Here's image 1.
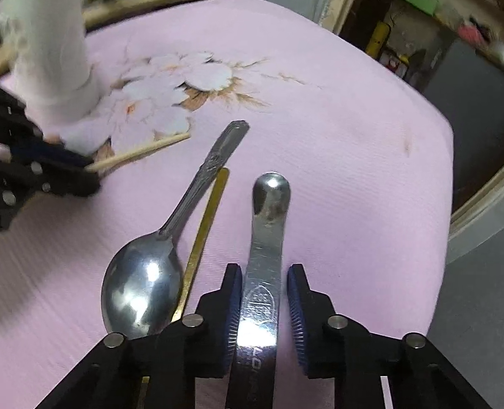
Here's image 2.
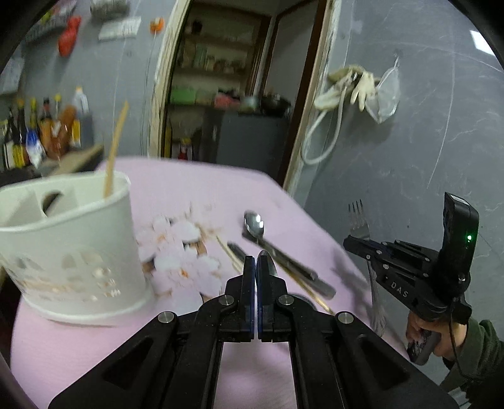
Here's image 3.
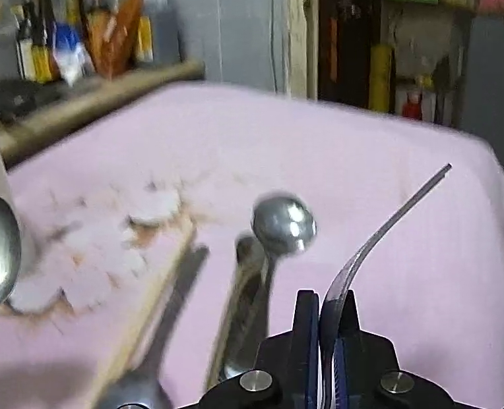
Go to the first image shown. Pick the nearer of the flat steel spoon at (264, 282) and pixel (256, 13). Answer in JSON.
{"answer": "flat steel spoon at (264, 282)"}
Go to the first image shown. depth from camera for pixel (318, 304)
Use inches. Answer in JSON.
{"answer_in": 3.5}
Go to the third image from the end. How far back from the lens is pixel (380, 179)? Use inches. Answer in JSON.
{"answer_in": 7.0}
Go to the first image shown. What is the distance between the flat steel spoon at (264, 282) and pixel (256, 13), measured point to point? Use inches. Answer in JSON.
{"answer_in": 16.4}
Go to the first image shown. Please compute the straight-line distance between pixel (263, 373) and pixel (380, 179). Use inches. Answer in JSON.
{"answer_in": 6.1}
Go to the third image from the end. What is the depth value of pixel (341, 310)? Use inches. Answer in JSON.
{"answer_in": 4.6}
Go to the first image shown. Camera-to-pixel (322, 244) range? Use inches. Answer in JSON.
{"answer_in": 5.5}
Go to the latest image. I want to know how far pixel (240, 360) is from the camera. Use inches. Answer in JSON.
{"answer_in": 6.9}
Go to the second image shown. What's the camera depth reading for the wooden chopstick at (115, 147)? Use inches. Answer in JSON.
{"answer_in": 4.4}
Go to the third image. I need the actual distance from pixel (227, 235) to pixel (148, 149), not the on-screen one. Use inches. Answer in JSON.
{"answer_in": 7.3}
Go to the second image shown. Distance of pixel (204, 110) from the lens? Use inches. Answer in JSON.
{"answer_in": 70.0}
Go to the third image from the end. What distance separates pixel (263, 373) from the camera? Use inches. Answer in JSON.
{"answer_in": 3.5}
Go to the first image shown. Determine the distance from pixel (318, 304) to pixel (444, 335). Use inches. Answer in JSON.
{"answer_in": 31.6}
